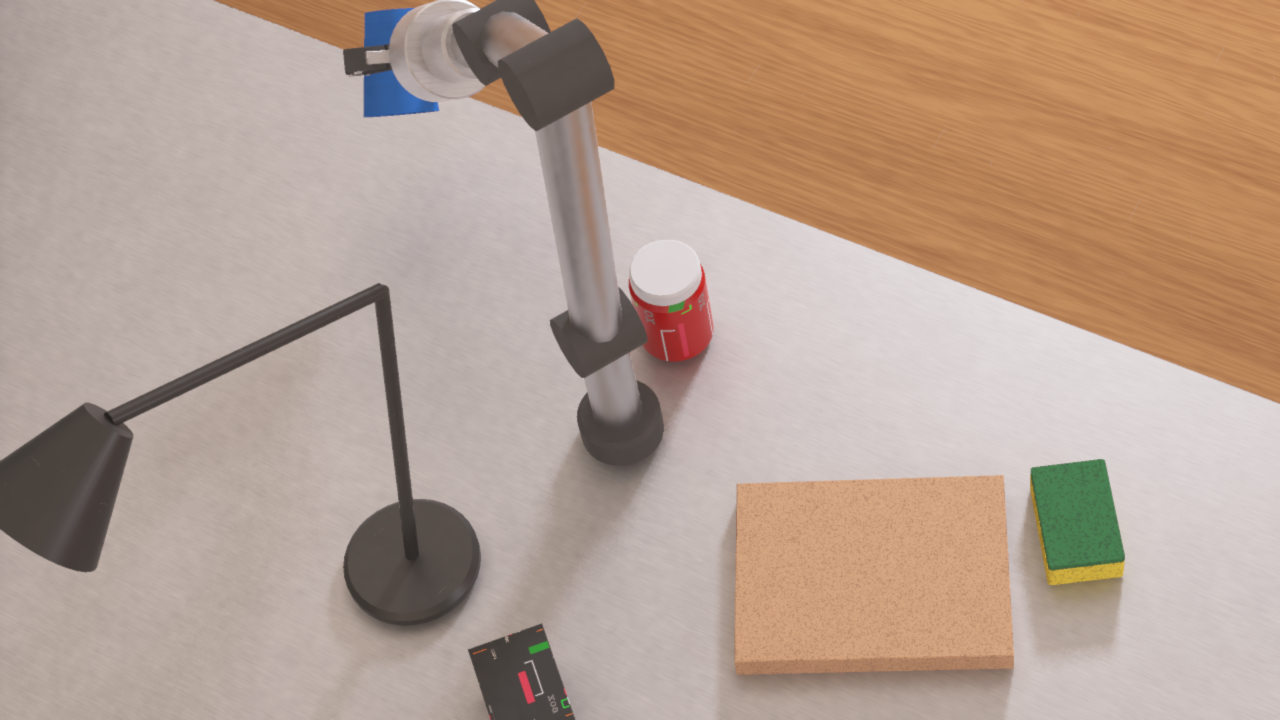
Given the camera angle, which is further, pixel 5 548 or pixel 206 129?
pixel 206 129

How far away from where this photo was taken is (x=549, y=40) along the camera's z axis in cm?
161.6

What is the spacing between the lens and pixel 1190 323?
2.880m

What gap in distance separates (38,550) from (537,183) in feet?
2.562

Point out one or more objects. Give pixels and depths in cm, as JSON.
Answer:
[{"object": "sponge", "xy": [1077, 522], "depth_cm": 195.2}]

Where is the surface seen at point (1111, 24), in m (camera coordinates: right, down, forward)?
(0.616, -0.439, 3.144)

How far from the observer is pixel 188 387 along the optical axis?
1.663m

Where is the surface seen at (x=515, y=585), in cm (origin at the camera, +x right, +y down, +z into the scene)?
(-10.5, 18.9, 202.0)

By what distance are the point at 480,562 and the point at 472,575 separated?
0.062 feet

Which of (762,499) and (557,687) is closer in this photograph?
(557,687)

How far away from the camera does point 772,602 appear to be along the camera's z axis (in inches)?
76.99

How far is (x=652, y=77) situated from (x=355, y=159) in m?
0.959

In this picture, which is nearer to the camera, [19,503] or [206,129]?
[19,503]

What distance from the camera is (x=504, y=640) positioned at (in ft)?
6.255

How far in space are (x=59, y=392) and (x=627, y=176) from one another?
1.826 feet

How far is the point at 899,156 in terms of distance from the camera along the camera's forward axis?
3.069 meters

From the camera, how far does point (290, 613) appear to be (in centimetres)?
203.2

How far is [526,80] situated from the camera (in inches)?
63.09
